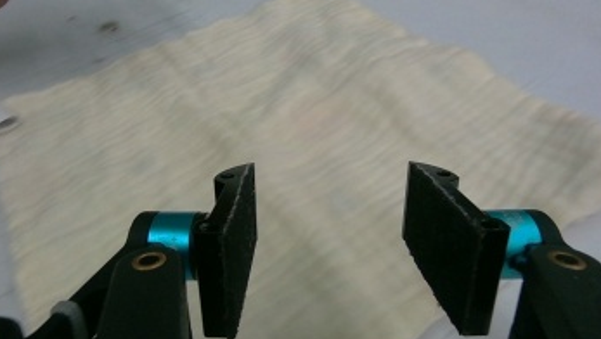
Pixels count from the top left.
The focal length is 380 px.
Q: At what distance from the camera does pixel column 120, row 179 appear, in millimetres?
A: 220 millimetres
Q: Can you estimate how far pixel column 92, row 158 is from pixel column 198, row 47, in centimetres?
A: 12.5 centimetres
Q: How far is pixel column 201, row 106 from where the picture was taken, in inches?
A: 10.0 inches
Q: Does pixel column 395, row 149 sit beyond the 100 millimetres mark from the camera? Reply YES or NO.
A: YES
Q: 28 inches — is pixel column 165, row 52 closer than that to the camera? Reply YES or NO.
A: YES
